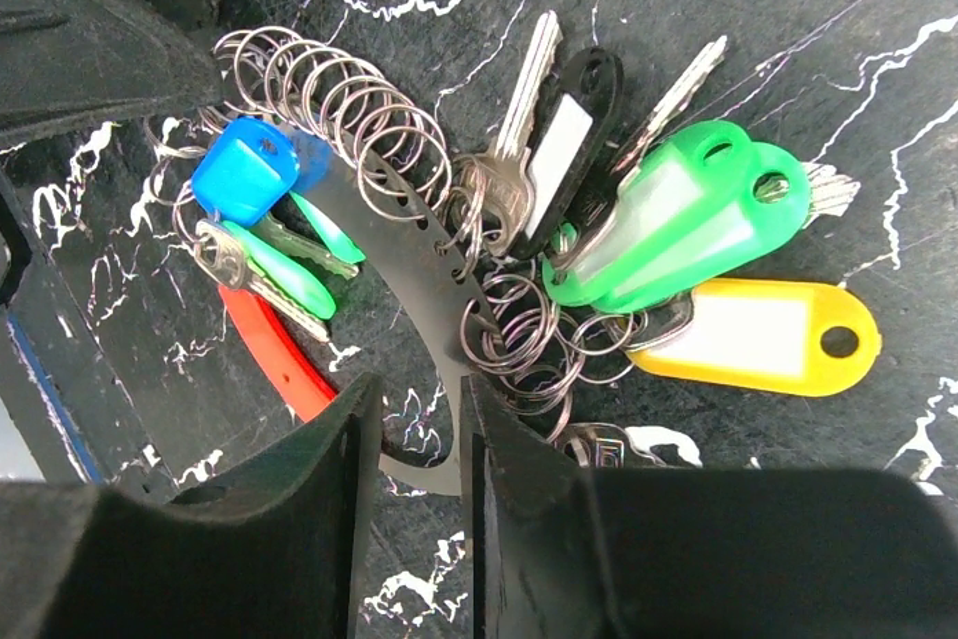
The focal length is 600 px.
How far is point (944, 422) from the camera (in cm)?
11.0
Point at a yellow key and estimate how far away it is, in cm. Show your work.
Position in the image: (781, 336)
Opposite edges: (750, 387), (764, 282)
Size in pixels = √((764 - 750)² + (387 - 282)²) = 106 px
Real size ≈ 2.1 cm
Distance from the camera = focal length · real size / size in pixels = 600 · 2.1 / 106 = 11.9 cm
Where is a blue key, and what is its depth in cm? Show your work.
Position in the image: (247, 171)
Opposite edges: (211, 147), (280, 199)
Size in pixels = √((280 - 211)² + (199 - 147)²) = 86 px
Real size ≈ 2.4 cm
Distance from the camera = focal length · real size / size in pixels = 600 · 2.4 / 86 = 16.7 cm
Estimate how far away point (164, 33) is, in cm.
13.6
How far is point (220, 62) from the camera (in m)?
0.18
